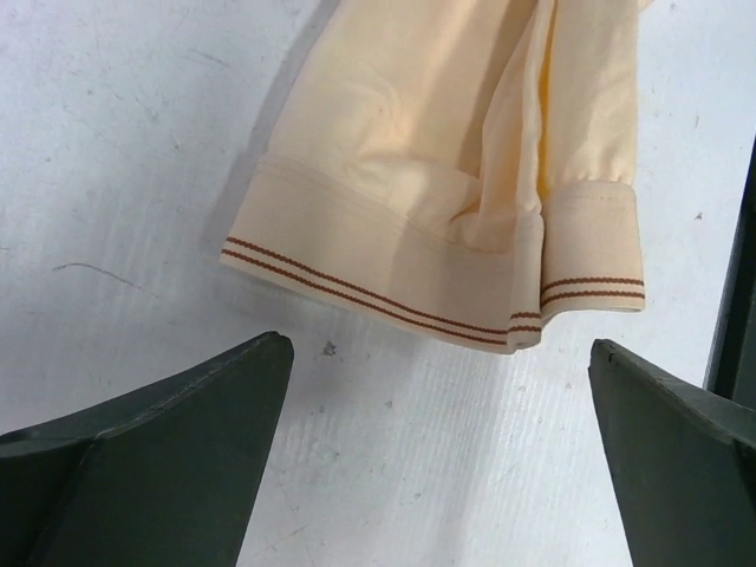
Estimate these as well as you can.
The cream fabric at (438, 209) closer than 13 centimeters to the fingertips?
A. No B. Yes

B

